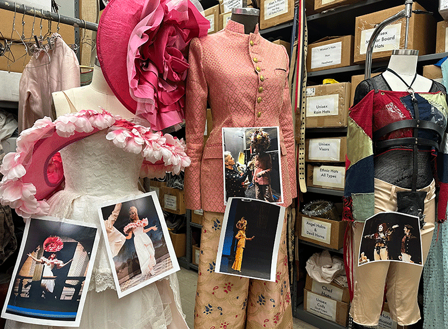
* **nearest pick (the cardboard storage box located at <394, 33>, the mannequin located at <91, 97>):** the mannequin
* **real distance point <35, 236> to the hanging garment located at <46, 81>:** 96 cm
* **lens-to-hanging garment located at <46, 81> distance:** 199 cm
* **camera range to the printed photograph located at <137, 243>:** 135 cm
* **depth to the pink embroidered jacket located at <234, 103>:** 165 cm
